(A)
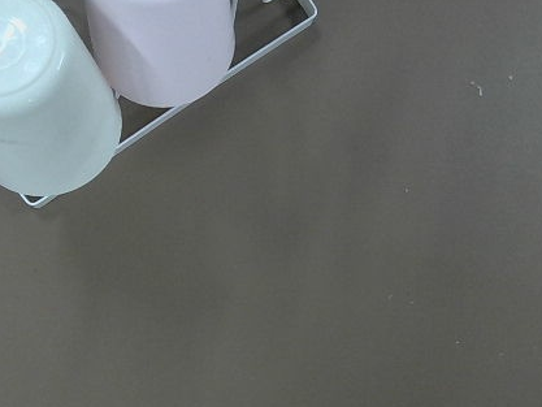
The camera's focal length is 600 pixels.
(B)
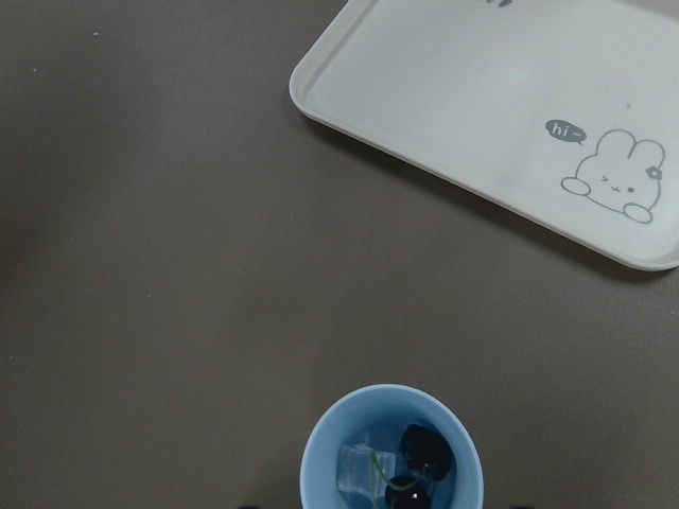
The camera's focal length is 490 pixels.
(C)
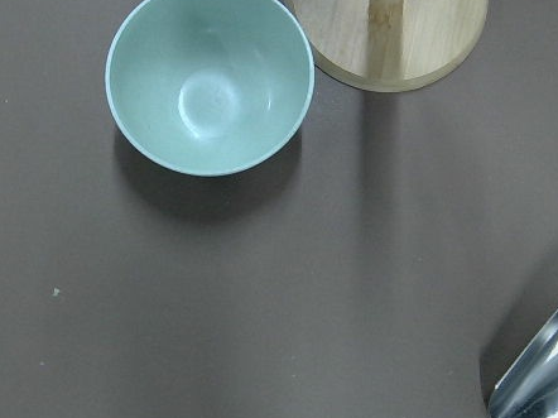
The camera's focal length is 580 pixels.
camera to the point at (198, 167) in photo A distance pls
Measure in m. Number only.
0.392
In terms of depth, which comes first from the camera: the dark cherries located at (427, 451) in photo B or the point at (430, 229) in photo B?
dark cherries located at (427, 451) in photo B
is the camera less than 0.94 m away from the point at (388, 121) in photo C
yes
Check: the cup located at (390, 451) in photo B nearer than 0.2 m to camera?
no
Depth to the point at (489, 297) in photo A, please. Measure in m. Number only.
0.419
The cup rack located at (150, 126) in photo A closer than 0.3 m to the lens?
no
